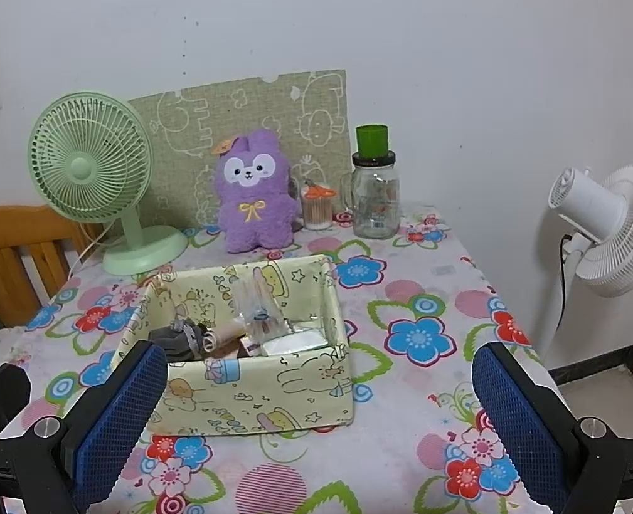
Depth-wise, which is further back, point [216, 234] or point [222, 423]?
Point [216, 234].
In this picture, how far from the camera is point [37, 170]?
48.9 cm.
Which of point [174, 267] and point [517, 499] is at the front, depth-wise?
Point [517, 499].
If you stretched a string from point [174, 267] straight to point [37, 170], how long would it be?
29.1 cm.
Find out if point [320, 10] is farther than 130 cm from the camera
No.
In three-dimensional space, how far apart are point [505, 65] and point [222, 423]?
77.2 cm.
